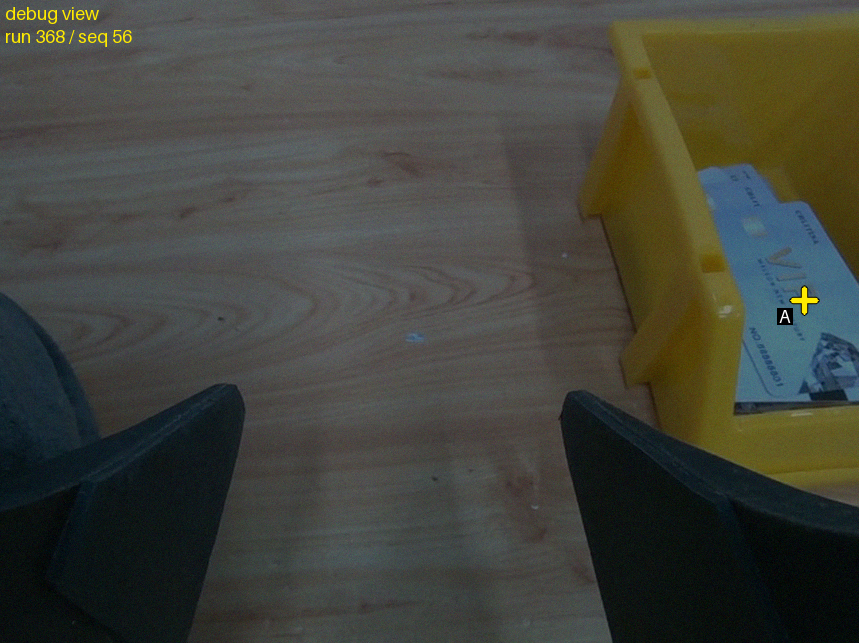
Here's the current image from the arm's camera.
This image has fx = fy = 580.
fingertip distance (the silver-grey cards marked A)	17.6 cm
